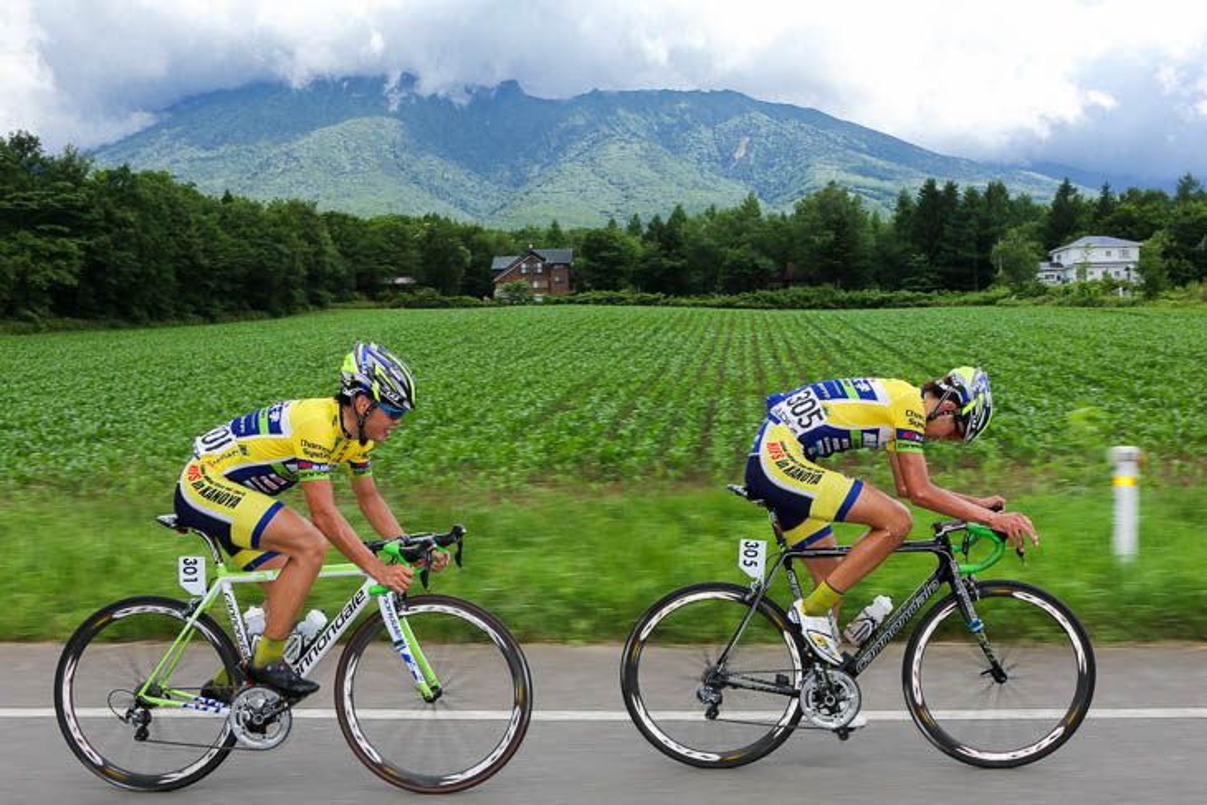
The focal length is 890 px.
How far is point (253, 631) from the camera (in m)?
3.94
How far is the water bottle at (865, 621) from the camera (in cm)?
413.9
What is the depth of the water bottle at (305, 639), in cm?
391.6
